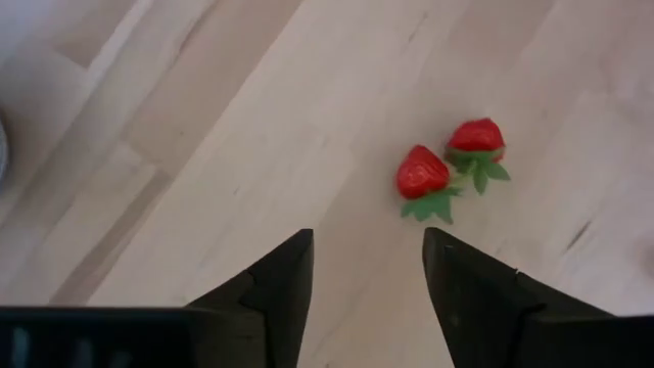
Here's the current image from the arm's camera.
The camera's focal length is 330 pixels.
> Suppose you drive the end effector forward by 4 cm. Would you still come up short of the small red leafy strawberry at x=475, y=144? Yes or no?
yes
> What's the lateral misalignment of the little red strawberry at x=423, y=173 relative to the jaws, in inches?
1.7 in right
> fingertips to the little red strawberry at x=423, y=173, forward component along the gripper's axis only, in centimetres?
~8.4 cm
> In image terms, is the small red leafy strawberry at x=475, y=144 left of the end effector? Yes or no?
no
